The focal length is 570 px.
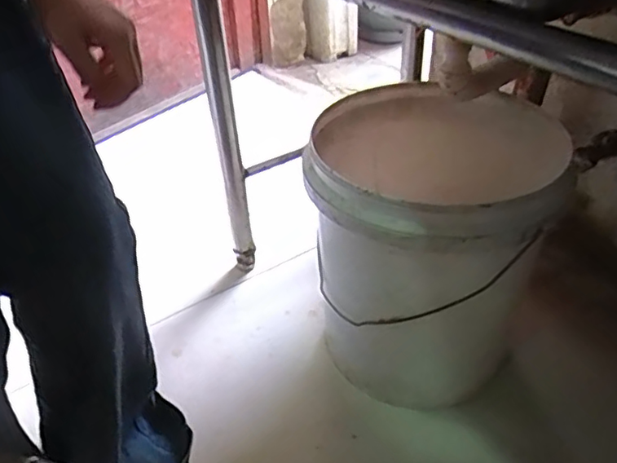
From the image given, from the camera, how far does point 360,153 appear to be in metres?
0.794

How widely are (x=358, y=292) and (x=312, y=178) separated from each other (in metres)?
0.153

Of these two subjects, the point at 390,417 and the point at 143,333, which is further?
the point at 390,417

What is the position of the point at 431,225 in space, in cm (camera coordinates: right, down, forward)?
(12.7, -0.6, 58.8)

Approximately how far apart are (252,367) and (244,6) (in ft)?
3.656

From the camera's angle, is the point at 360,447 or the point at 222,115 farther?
the point at 222,115

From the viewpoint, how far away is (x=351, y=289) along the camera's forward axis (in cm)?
71.7

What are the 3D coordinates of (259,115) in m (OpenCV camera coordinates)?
(-0.147, -0.349, 1.696)

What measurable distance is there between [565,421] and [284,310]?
0.447 m

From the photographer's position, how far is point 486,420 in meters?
0.817

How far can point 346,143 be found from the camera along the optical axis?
79.6 centimetres

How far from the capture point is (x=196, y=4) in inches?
30.44

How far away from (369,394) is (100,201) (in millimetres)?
533

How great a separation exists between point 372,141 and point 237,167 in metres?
0.243

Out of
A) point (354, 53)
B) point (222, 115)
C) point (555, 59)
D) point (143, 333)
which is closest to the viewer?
point (555, 59)

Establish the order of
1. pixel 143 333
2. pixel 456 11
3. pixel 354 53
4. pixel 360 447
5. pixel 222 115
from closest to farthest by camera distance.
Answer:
pixel 456 11 → pixel 143 333 → pixel 360 447 → pixel 222 115 → pixel 354 53

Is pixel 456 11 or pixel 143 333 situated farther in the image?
pixel 143 333

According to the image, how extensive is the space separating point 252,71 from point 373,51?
456 millimetres

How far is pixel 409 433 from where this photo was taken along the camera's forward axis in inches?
31.59

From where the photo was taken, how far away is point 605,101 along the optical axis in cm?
82.5

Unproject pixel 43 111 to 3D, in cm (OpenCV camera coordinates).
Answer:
(-20.5, -9.3, 43.2)

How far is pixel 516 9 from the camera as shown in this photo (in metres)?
0.398

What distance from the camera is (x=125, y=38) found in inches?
17.40
